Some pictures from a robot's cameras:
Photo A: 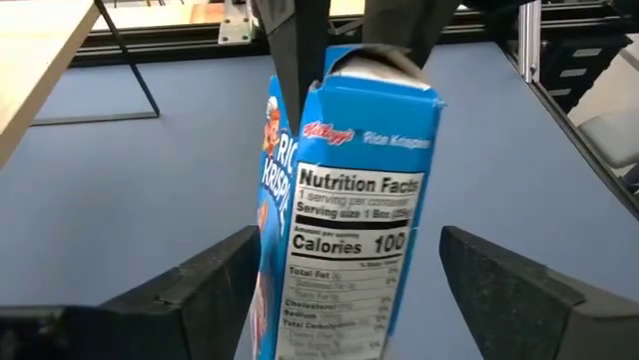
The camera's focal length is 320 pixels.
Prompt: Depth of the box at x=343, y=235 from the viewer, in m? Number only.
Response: 0.084

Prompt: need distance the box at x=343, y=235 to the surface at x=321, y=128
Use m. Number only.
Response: 0.028

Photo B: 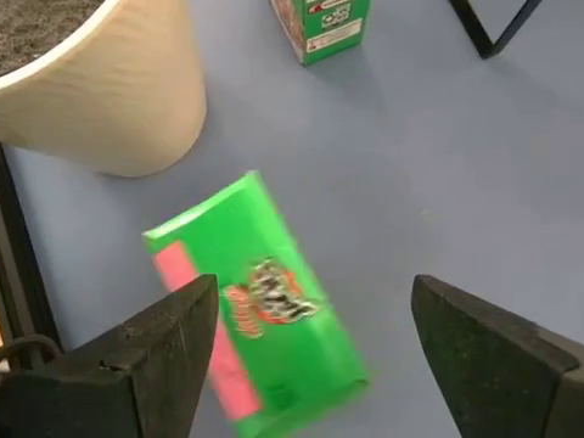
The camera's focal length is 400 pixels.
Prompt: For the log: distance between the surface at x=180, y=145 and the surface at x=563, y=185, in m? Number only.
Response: 0.238

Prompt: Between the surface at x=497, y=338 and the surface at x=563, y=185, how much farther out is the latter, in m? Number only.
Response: 0.176

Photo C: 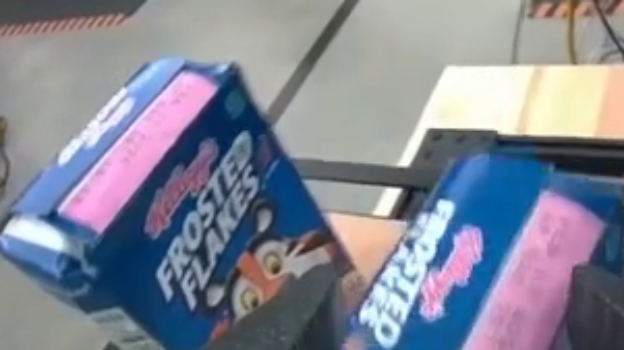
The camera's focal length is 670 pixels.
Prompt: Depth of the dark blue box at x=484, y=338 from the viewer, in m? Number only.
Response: 0.104

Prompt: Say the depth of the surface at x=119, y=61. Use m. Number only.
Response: 2.953

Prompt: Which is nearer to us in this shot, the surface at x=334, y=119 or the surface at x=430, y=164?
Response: surface at x=430, y=164

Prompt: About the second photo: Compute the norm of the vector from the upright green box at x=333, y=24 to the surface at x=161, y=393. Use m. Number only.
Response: 0.228

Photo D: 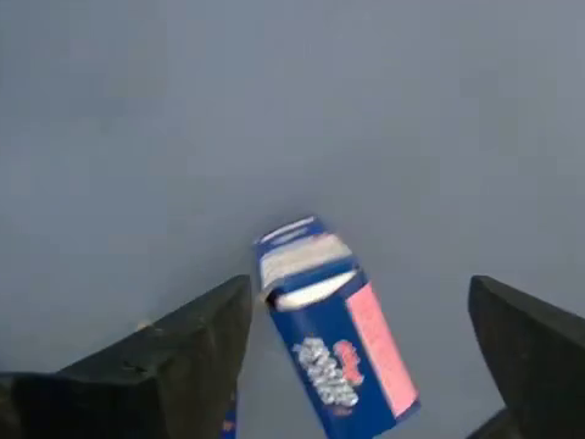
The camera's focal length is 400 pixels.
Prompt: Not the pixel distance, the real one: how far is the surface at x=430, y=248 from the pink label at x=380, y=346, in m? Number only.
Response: 0.155

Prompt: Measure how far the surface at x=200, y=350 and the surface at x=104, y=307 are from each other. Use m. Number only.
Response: 0.218

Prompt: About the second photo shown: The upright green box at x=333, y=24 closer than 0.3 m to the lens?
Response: yes

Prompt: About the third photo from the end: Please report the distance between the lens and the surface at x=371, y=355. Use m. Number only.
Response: 0.232

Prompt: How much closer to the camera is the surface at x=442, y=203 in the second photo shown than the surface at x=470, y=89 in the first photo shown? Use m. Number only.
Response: 0.212

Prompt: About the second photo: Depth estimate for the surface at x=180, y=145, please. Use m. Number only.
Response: 0.238

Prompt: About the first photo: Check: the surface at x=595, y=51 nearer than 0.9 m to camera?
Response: yes

